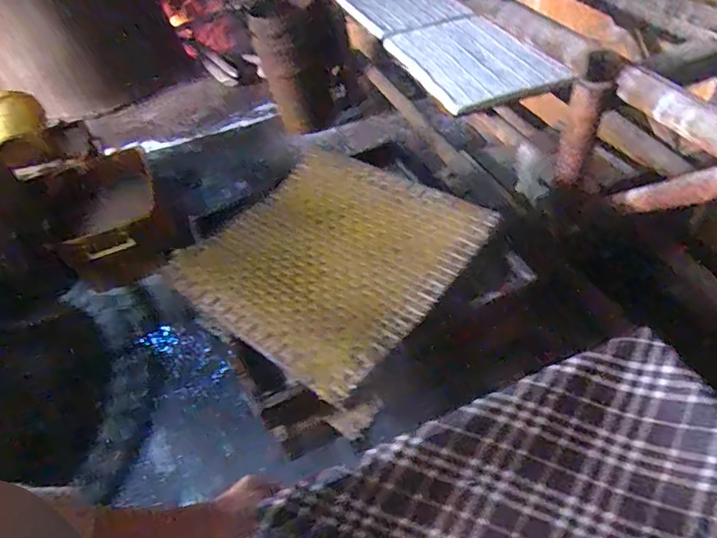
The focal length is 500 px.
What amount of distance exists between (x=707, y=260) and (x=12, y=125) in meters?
2.266

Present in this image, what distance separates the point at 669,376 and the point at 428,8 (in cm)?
154.6

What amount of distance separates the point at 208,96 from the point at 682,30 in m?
2.219

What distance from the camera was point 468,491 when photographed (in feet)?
1.943

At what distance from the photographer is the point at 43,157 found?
188.7cm

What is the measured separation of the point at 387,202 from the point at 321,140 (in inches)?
63.78

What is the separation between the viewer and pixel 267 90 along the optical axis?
8.930 feet

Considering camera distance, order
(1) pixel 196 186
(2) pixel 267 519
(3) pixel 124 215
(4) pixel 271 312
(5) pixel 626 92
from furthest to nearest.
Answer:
1. (1) pixel 196 186
2. (3) pixel 124 215
3. (5) pixel 626 92
4. (4) pixel 271 312
5. (2) pixel 267 519

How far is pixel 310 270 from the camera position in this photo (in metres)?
0.947

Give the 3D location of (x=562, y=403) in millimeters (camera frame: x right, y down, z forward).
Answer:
(257, 170, 627)

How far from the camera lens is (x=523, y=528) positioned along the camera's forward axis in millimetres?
575

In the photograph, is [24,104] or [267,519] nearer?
[267,519]

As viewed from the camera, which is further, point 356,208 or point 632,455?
point 356,208

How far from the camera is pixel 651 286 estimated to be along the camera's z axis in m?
1.251

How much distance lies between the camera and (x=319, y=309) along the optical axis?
87.2cm

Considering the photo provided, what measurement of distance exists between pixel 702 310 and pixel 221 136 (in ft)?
7.342

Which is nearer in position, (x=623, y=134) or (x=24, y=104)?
(x=623, y=134)

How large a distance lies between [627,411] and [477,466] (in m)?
0.203

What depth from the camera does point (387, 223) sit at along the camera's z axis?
1.056 metres

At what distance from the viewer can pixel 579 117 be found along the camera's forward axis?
1.060 metres

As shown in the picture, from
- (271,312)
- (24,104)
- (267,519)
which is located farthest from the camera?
(24,104)

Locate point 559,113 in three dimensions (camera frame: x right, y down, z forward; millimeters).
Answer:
(657, -509, 1627)

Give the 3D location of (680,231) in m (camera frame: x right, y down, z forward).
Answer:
(0.765, -0.088, 1.180)
